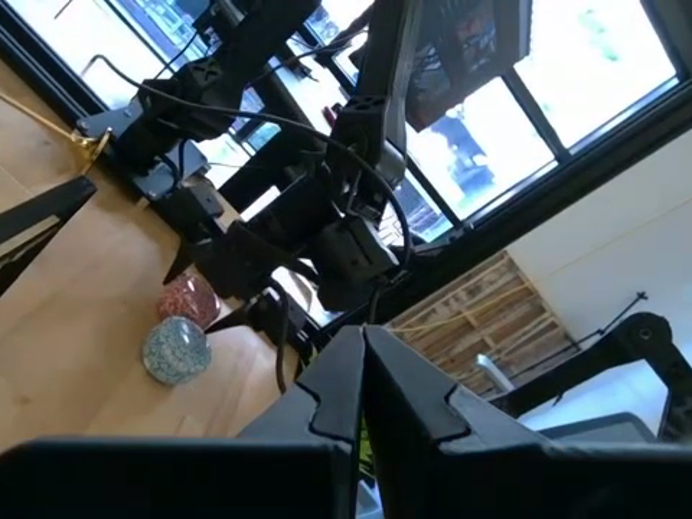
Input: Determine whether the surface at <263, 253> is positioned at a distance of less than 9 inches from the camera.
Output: no
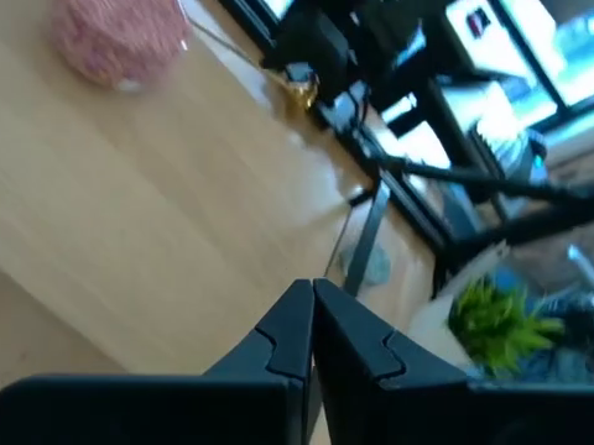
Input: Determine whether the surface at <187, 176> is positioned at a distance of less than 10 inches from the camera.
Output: yes
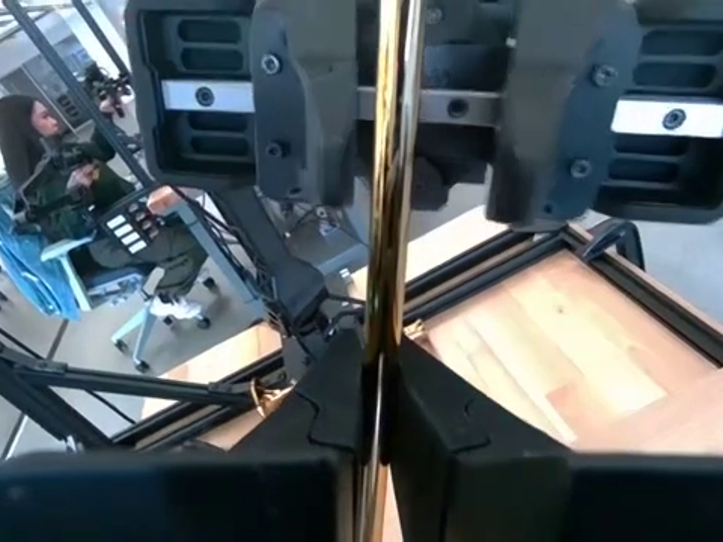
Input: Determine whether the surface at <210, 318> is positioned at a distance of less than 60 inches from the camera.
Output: no
